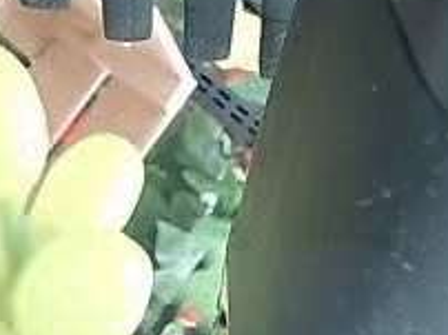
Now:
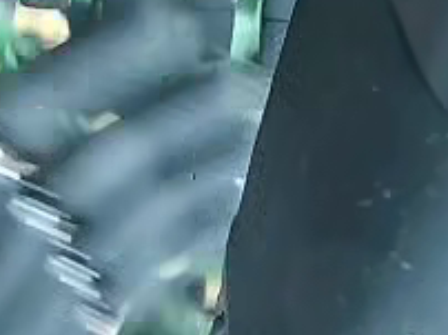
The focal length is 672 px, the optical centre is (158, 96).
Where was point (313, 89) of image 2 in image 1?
on the gripper
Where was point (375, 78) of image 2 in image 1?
on the gripper
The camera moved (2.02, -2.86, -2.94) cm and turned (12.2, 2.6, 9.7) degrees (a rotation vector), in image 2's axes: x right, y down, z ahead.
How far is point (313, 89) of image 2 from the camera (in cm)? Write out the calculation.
In image 1: it moves with the camera, so can't triangulate
Depth ≈ 7.1 cm
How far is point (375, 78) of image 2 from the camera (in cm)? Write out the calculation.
In image 1: it moves with the camera, so can't triangulate
Depth ≈ 6.3 cm
